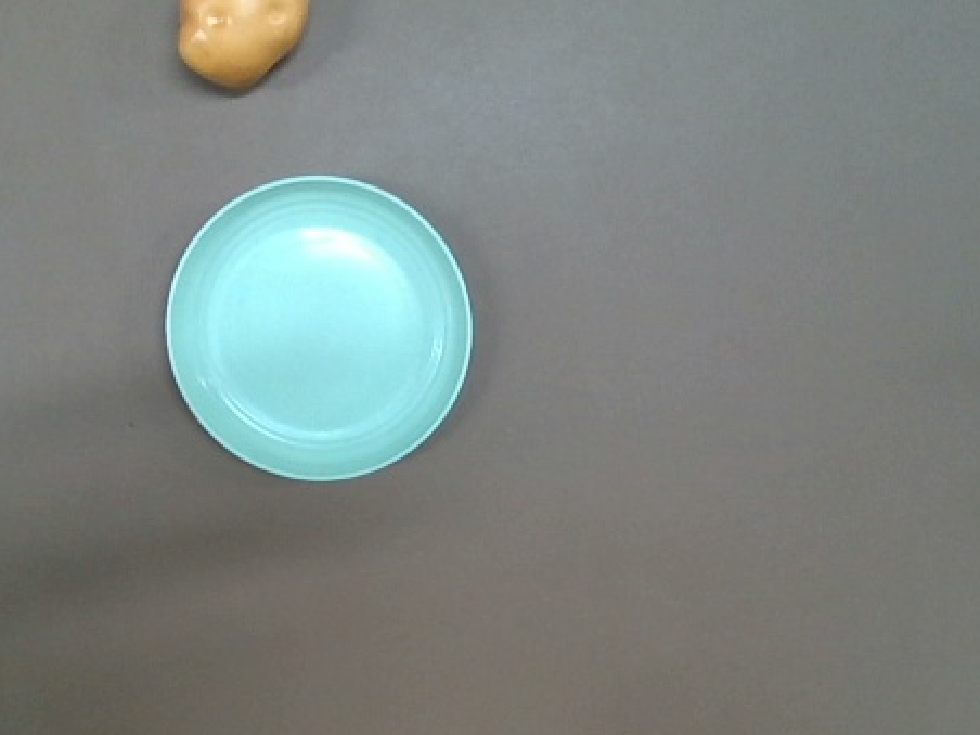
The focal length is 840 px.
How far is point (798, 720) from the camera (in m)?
0.670
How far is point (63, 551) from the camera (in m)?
0.595
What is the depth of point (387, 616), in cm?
62.3
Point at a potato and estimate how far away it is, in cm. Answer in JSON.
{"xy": [246, 1], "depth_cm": 47.0}
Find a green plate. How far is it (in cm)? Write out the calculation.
Position in the image: (317, 313)
Endpoints: (271, 185), (366, 471)
Size in pixels = sqrt((366 - 271)^2 + (471 - 185)^2) = 301 px
True size ≈ 19.7 cm
Distance from the camera = focal length * true size / size in pixels = 840 * 19.7 / 301 = 55.0 cm
